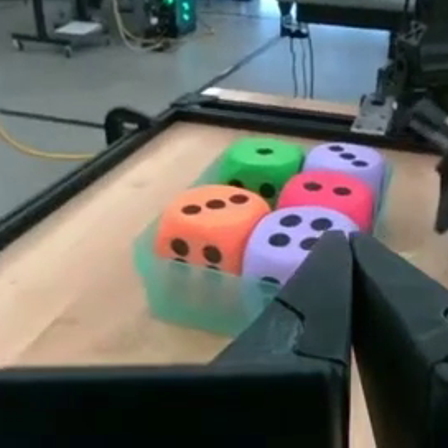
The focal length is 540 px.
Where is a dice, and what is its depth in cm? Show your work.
Pixel: (328, 190)
Opposite edges: (287, 184), (375, 207)
Size in the image = √((375 - 287)² + (207 - 184)²) = 91 px
Actual size ≈ 8.3 cm
Distance from the camera = focal length · actual size / size in the image = 540 · 8.3 / 91 = 49.3 cm
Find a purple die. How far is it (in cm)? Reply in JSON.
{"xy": [287, 233], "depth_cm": 40.4}
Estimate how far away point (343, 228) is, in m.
0.418
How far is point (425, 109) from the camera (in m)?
0.529
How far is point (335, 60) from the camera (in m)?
3.976
